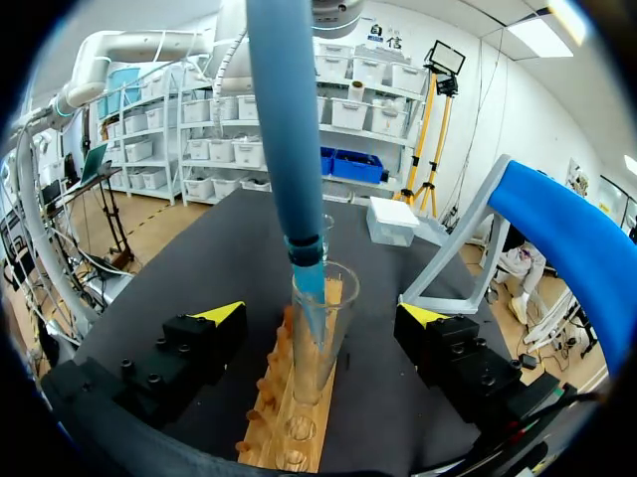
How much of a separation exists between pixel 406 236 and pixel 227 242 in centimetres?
39.7

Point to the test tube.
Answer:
[323,343]

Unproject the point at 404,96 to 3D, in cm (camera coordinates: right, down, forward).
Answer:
(66.9, -110.6, 136.1)

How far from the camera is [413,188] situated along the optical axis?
2179mm

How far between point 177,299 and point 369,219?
457 mm

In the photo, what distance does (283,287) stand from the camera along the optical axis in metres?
0.33

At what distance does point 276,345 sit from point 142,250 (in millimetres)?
1898

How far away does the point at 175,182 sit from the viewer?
7.131 feet

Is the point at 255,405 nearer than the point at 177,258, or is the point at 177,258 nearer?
the point at 255,405

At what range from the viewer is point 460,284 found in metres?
0.37

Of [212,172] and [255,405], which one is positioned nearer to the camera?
[255,405]

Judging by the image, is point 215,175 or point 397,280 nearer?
point 397,280

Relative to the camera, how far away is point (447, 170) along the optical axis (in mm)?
2025

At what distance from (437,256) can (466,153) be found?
7.851ft

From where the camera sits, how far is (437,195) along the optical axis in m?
2.19

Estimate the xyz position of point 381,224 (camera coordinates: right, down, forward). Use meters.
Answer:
(0.129, -0.018, 0.448)

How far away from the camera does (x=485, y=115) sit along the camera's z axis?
5.270 ft

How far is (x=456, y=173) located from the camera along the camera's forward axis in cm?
202.1
